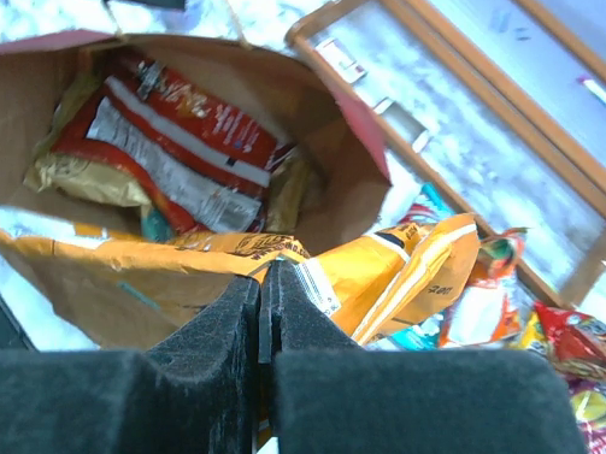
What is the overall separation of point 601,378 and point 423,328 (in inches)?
6.88

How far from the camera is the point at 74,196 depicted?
465mm

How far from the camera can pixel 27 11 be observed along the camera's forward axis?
558 mm

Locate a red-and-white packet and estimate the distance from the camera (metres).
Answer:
(177,146), 0.510 metres

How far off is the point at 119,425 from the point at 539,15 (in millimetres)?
630

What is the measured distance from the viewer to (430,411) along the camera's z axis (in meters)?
0.033

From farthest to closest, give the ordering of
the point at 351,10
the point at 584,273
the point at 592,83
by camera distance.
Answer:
1. the point at 351,10
2. the point at 584,273
3. the point at 592,83

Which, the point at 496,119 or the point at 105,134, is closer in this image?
the point at 105,134

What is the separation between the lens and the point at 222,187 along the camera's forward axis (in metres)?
0.511

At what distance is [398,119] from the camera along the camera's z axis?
0.621 metres

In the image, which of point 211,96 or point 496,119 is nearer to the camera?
point 211,96

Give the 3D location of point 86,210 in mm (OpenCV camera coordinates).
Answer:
(-221, -17, 473)

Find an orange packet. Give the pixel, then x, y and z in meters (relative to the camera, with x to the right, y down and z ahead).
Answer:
[418,266], at (0.040, 0.014, 0.168)

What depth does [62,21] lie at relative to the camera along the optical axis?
0.564 metres

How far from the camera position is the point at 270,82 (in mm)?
485

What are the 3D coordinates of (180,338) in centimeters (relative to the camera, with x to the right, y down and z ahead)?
(-2.2, 2.0, 8.4)

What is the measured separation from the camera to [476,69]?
488 millimetres

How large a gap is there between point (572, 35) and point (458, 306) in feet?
1.105

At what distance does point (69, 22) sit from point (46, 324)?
0.369 metres
